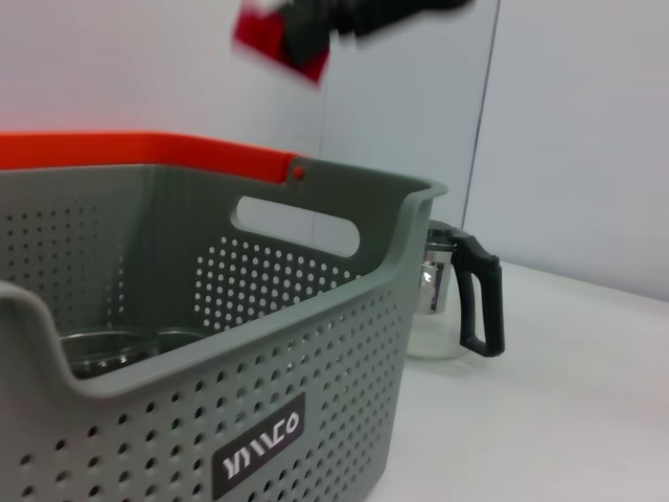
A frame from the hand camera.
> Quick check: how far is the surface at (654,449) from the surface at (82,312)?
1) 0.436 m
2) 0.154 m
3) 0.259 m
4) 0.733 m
1)
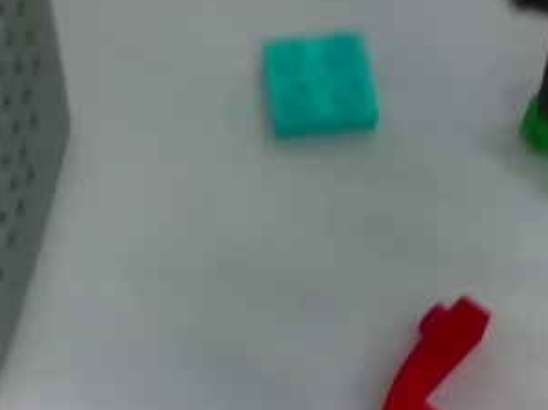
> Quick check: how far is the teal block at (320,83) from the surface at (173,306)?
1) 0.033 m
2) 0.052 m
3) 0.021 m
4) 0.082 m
4)
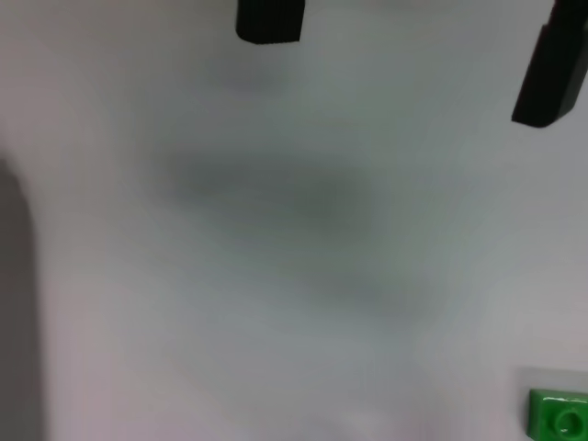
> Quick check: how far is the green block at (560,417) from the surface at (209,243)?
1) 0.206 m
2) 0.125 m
2)
